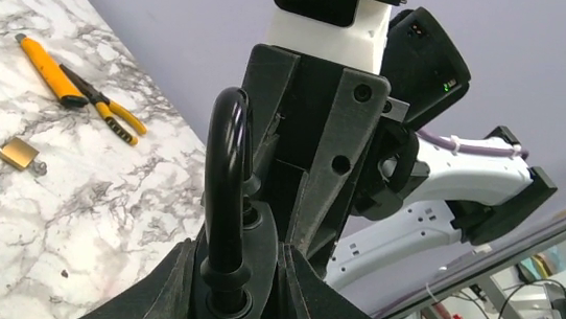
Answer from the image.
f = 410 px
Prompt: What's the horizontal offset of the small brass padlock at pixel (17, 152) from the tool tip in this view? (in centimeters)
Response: 27.4 cm to the left

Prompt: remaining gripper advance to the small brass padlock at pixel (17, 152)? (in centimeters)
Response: 26.7 cm

